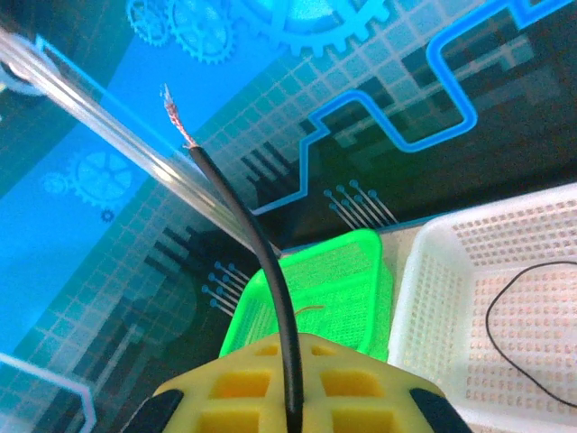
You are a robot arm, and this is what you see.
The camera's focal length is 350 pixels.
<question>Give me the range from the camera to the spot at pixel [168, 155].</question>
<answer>Roughly 87.5 centimeters from the viewpoint.</answer>
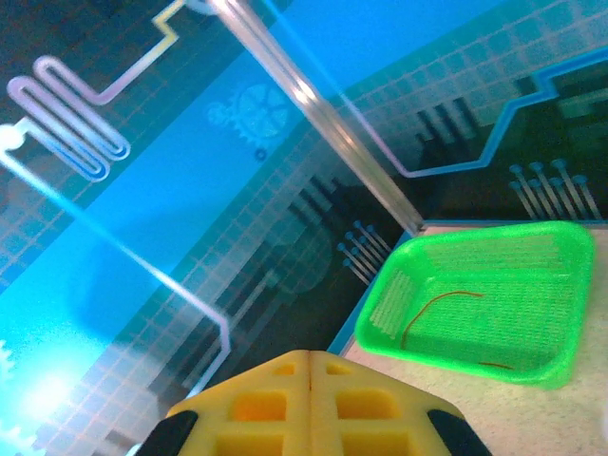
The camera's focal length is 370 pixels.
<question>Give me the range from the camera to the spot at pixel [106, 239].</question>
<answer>Roughly 67.6 centimeters from the viewpoint.</answer>
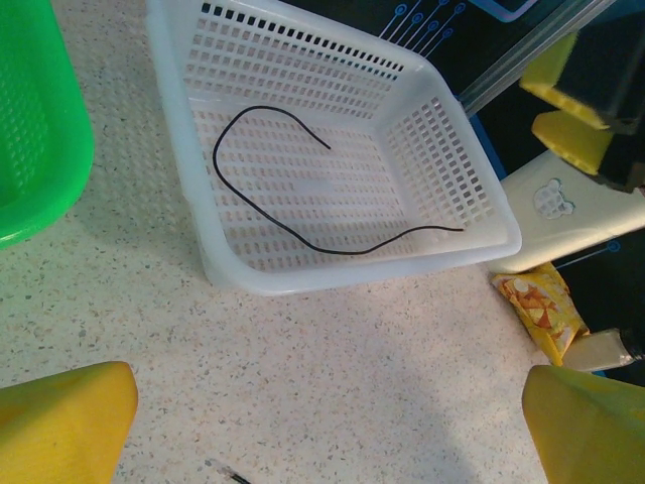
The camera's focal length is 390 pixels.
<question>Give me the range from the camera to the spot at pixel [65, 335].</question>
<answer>Roughly 24.5 centimeters from the viewpoint.</answer>
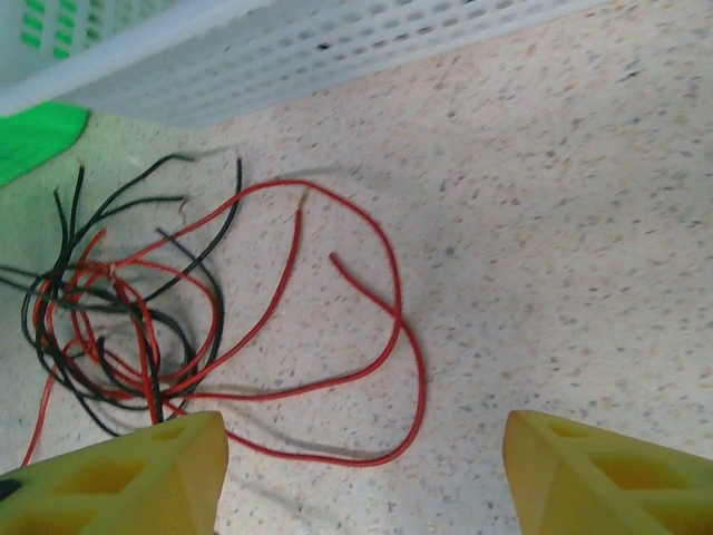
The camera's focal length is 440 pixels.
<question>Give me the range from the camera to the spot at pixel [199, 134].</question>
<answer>Roughly 28.9 centimeters from the viewpoint.</answer>
